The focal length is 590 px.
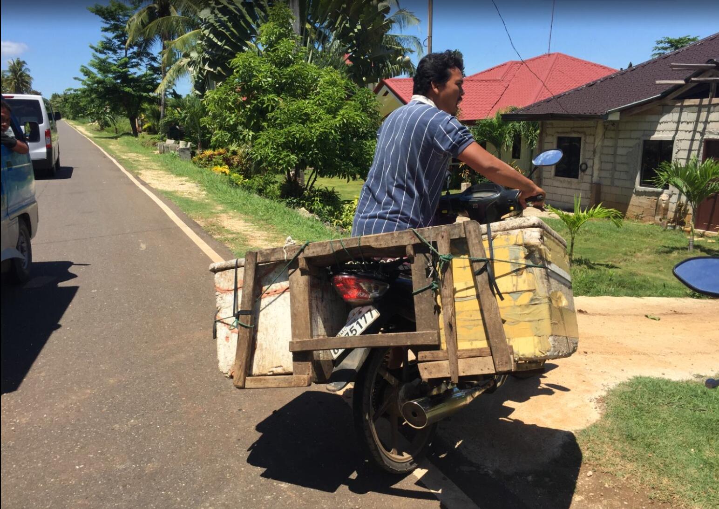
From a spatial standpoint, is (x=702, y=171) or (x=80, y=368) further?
(x=702, y=171)

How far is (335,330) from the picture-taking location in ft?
12.0

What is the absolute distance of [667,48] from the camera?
4116 centimetres

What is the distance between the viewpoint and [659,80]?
16.1 meters

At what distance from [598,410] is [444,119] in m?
2.53

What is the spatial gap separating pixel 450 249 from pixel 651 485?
188 cm

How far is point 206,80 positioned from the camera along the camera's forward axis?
76.3 feet

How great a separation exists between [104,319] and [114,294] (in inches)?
32.1

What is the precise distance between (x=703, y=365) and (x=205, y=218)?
8.50 metres

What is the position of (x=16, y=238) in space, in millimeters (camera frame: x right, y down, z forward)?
(-3675, -175, 6367)

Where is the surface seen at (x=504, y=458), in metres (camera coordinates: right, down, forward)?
(0.93, 1.31, 3.83)

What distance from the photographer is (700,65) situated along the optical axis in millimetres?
13023

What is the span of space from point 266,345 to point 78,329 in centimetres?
308

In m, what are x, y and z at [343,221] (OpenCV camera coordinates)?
(-0.36, -0.73, 13.27)

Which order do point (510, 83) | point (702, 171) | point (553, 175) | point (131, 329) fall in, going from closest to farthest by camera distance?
1. point (131, 329)
2. point (702, 171)
3. point (553, 175)
4. point (510, 83)

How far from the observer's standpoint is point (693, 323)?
677 cm

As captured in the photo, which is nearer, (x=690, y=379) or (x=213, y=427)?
(x=213, y=427)

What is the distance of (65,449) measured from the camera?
147 inches

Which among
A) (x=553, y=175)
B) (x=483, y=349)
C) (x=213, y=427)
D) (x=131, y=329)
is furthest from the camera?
(x=553, y=175)

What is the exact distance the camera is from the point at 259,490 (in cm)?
344

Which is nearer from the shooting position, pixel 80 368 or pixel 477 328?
pixel 477 328

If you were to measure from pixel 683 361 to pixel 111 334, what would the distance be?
5315 millimetres

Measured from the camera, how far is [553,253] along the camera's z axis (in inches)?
124
